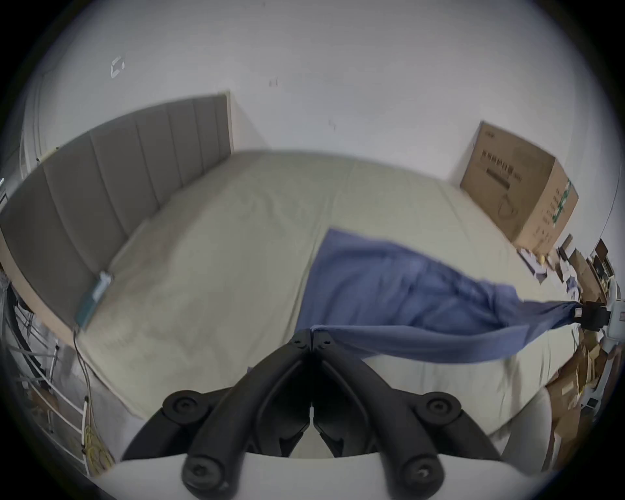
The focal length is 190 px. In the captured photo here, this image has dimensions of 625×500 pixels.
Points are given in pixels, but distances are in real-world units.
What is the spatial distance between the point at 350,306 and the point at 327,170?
0.636 meters

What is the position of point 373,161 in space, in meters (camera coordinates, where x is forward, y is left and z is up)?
(0.963, -0.352, 0.522)

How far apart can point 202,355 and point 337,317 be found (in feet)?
0.757

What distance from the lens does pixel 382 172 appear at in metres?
0.830

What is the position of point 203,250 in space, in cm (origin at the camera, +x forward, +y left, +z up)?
(38.1, 25.2, 0.0)

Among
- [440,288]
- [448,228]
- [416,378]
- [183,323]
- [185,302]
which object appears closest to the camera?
[416,378]

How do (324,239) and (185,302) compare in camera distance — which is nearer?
(185,302)

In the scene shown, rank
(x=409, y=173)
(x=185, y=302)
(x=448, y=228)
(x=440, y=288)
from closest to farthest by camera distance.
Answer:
(x=185, y=302)
(x=440, y=288)
(x=448, y=228)
(x=409, y=173)

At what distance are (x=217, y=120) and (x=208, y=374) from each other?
102.9 cm

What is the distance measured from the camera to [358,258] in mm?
395

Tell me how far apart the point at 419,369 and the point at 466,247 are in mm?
447

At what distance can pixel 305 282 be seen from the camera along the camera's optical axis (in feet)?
1.129

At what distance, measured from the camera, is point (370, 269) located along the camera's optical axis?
1.232 feet

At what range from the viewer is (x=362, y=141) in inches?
35.75

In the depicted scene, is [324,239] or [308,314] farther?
[324,239]

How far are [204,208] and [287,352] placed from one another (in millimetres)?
560

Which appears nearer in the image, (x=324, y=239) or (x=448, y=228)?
(x=324, y=239)

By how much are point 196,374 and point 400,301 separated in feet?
1.221

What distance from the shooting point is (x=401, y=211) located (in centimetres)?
56.4

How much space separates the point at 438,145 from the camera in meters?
0.831

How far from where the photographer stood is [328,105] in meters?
0.788

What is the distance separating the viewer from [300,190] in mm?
599

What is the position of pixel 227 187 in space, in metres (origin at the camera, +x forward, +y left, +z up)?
(0.606, 0.314, 0.231)
